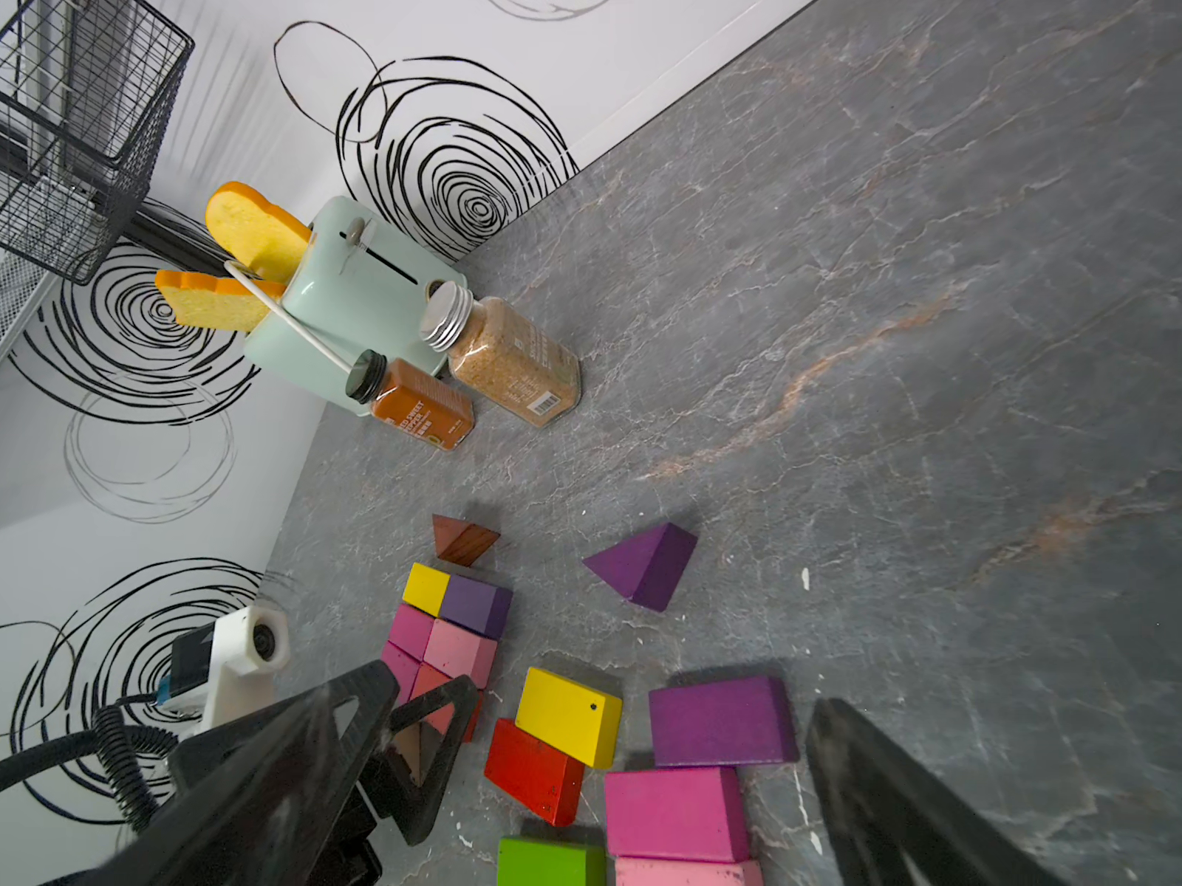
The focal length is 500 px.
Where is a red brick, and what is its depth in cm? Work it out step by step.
Position in the image: (534, 771)
Opposite edges: (517, 800), (550, 746)
Size in the image = sqrt((550 - 517)^2 + (800 - 746)^2) = 63 px
True size ≈ 3.2 cm
Distance from the camera = focal length * true size / size in the image = 500 * 3.2 / 63 = 25.4 cm
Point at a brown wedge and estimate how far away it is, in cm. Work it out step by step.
Position in the image: (462, 537)
Opposite edges: (433, 535), (487, 549)
Size in the image = sqrt((487 - 433)^2 + (549 - 535)^2) = 56 px
True size ≈ 4.2 cm
Distance from the camera = focal length * true size / size in the image = 500 * 4.2 / 56 = 37.5 cm
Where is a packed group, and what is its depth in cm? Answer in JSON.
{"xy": [449, 629], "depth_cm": 35.4}
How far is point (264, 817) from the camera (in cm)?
7.5
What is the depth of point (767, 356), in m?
0.274
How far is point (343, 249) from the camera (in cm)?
44.7
